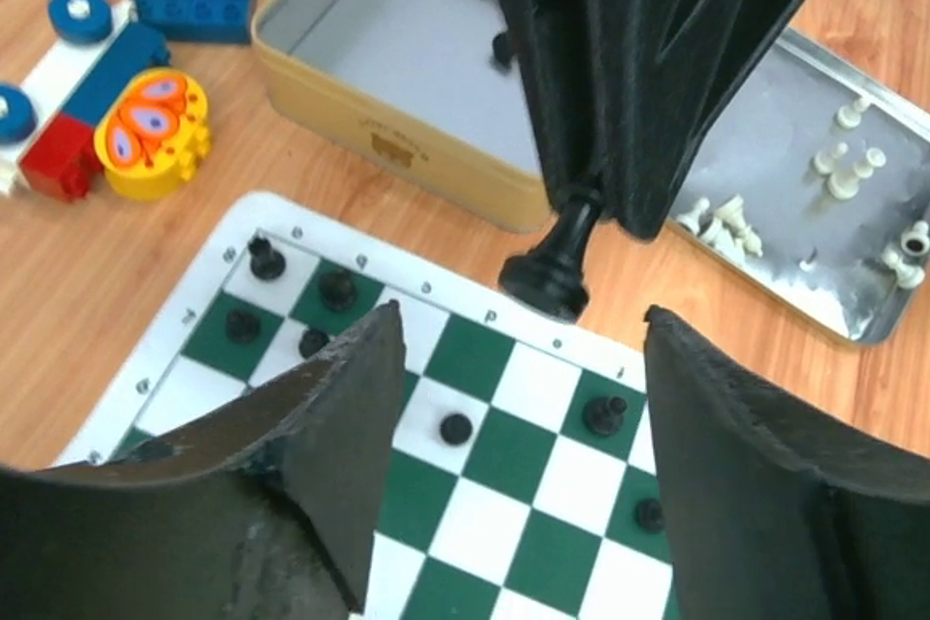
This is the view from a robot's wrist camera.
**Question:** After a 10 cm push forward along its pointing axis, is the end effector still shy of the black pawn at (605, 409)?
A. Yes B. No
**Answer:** B

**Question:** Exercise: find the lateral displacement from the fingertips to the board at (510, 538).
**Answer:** Left: 0.8 cm.

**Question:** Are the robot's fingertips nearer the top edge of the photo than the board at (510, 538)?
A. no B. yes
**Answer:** B

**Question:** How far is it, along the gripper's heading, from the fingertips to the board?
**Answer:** 1.5 cm.

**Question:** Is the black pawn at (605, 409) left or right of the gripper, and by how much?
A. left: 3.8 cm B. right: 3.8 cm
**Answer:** B

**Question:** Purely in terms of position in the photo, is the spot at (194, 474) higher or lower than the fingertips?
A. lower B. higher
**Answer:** A

